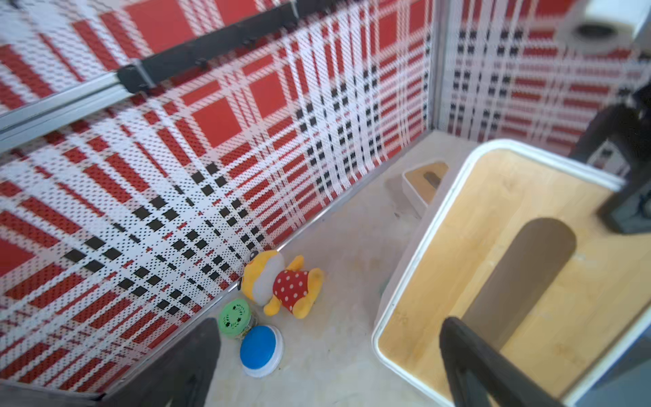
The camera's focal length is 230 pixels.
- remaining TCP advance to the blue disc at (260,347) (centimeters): 21.9
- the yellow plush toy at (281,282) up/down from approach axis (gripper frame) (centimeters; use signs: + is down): 28.2
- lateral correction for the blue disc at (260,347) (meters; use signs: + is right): -0.135
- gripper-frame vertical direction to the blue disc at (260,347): down
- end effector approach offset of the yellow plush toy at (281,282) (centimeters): 30.6
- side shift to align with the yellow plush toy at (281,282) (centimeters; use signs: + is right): -10.2
